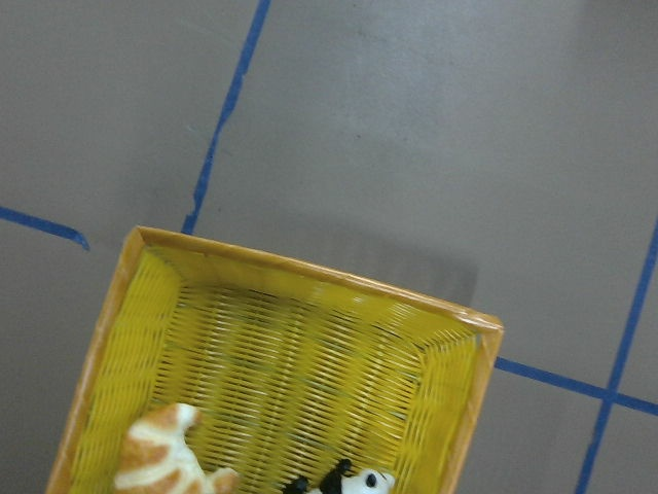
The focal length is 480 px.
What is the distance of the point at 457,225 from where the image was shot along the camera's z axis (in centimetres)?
42.2

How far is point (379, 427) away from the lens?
1.326 ft

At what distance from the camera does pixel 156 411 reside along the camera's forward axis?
0.370m

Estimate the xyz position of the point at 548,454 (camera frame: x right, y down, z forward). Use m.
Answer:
(0.193, 0.185, 0.420)

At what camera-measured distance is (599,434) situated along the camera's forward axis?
42.2cm

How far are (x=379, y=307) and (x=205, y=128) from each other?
0.707 ft

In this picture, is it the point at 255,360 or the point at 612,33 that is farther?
the point at 612,33

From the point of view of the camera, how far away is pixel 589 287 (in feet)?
1.395

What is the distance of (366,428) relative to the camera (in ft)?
1.327

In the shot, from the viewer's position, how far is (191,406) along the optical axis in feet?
1.300

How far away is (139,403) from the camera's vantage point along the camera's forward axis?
38.6cm

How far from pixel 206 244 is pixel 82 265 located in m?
0.138

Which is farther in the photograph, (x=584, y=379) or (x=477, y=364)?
(x=584, y=379)

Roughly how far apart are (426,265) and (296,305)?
0.119m

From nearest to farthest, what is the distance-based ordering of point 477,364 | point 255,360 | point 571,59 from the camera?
1. point 477,364
2. point 255,360
3. point 571,59

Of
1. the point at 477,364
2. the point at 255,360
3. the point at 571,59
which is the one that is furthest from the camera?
the point at 571,59

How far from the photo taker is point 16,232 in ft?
1.330

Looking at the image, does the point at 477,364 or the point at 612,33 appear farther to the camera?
the point at 612,33

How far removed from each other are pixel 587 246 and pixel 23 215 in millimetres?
495

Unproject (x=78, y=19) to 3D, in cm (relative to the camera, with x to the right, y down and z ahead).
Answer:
(-21.9, -19.7, 41.3)

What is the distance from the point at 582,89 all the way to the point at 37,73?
48.2 centimetres

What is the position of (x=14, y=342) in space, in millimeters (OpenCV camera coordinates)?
(-268, 82, 402)

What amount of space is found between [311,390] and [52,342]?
0.732ft
